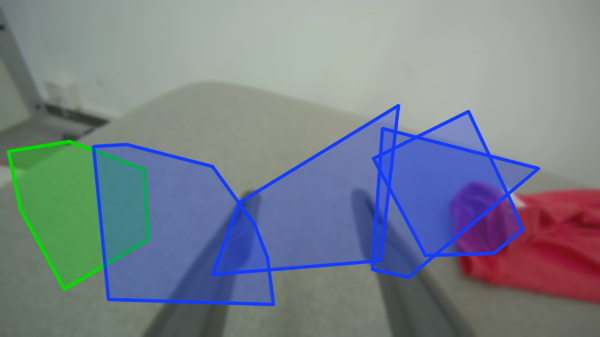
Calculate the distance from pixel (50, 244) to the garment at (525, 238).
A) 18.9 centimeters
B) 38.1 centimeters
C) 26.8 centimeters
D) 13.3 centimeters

B) 38.1 centimeters

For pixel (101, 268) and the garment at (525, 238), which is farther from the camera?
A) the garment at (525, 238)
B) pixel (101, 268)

A) the garment at (525, 238)

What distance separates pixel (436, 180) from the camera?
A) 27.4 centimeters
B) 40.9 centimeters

A) 27.4 centimeters

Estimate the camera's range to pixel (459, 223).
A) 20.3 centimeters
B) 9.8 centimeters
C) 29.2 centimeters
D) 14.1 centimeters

A) 20.3 centimeters

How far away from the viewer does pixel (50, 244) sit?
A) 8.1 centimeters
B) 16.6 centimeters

B) 16.6 centimeters

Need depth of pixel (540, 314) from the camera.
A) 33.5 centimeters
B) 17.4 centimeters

B) 17.4 centimeters

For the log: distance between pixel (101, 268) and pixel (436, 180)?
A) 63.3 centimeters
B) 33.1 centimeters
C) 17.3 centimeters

B) 33.1 centimeters

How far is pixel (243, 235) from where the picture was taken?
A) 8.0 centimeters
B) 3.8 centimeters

A) 8.0 centimeters

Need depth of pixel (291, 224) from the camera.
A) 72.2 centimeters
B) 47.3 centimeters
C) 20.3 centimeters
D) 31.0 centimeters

C) 20.3 centimeters

